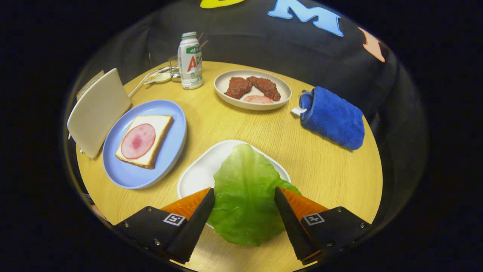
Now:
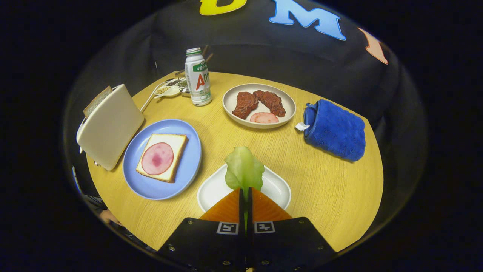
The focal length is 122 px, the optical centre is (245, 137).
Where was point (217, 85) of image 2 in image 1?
[210, 72]
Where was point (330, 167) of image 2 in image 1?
[330, 155]
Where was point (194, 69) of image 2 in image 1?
[188, 51]
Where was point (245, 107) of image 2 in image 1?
[237, 89]
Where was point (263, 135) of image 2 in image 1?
[257, 117]
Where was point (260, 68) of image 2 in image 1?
[255, 57]
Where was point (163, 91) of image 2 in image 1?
[154, 77]
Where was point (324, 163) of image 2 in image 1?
[324, 150]
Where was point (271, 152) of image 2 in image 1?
[266, 135]
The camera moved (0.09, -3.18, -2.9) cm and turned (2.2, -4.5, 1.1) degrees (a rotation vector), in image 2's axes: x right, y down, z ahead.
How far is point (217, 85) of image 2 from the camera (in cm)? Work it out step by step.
In image 1: (210, 72)
Lens distortion: too large to triangulate
Depth ≈ 43.0 cm
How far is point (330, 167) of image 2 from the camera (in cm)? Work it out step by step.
In image 1: (330, 155)
Lens distortion: too large to triangulate
Depth ≈ 21.9 cm
